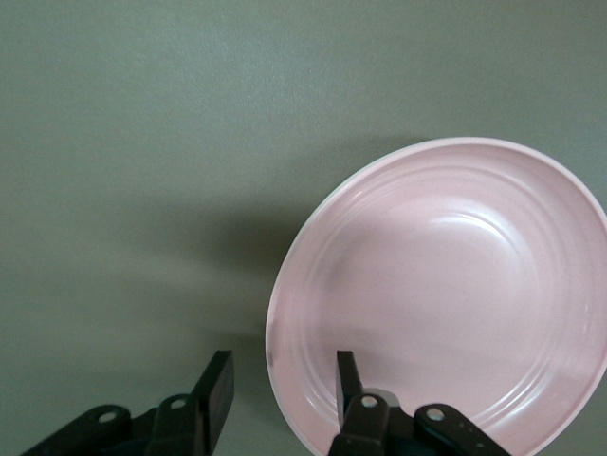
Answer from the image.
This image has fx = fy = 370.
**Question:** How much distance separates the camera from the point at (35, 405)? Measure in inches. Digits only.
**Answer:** 8.5

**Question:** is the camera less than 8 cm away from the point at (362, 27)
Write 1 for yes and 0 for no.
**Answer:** 0

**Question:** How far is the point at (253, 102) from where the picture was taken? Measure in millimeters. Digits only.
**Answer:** 191

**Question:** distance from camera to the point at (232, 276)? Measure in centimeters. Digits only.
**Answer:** 20.9

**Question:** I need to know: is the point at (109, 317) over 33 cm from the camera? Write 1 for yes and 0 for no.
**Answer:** 0

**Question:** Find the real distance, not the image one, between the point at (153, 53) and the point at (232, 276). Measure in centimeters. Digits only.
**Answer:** 12.3

